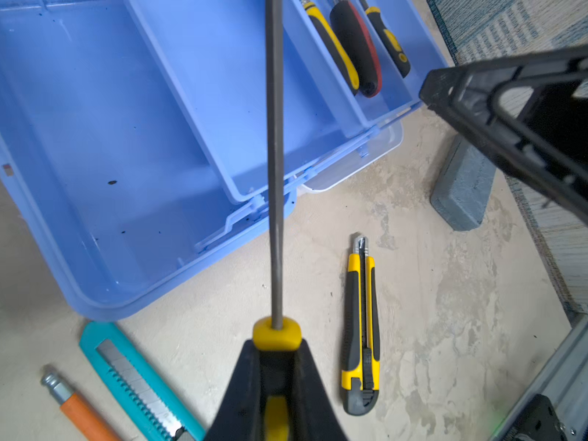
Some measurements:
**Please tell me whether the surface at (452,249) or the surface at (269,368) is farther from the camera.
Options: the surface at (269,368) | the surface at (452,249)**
the surface at (452,249)

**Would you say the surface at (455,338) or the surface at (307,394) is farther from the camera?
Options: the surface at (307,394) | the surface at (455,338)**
the surface at (455,338)

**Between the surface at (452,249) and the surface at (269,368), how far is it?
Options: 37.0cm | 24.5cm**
37.0cm

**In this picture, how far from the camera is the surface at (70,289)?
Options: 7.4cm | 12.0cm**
12.0cm

